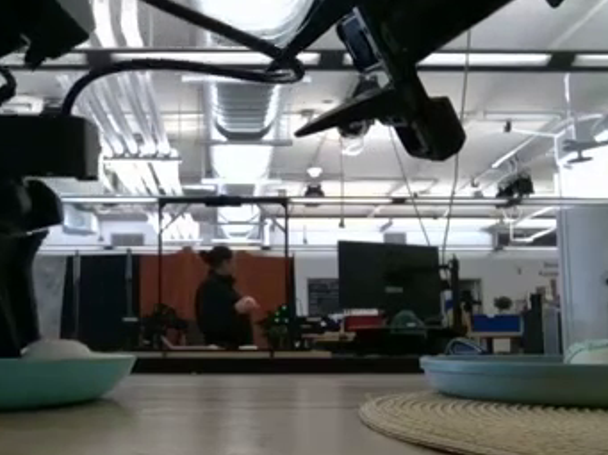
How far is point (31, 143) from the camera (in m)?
0.290
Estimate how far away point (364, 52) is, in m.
0.469
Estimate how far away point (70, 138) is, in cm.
29.1
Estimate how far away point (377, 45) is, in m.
0.407
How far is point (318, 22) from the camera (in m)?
0.381
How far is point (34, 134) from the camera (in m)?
0.290
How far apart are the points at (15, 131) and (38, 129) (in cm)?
1.1
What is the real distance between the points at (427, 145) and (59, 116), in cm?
27.2
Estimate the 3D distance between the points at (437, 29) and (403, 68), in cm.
3.1
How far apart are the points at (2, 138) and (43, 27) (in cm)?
5.9
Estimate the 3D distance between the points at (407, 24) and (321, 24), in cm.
5.7
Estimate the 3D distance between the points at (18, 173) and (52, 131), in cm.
4.9
